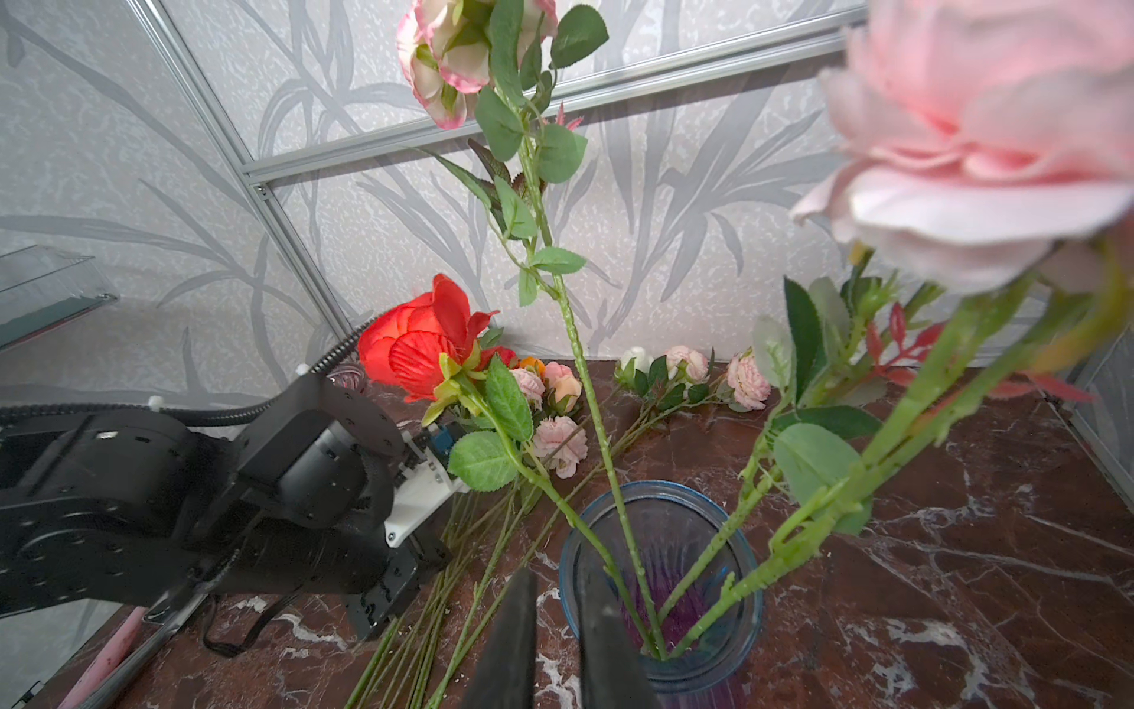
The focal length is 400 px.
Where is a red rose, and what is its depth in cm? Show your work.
Pixel: (431, 326)
Endpoints: (389, 384), (456, 285)
Apparent span = √((456 − 389)² + (384 − 285)²) = 120 px
Physical span ≈ 7.1 cm
Distance = focal length × physical span / apparent span = 400 × 7.1 / 120 = 23.7 cm
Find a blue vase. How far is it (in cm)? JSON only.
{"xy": [675, 518], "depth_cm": 23.9}
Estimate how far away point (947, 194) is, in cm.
6.0
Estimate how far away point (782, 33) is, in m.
0.40
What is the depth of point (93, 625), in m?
0.59
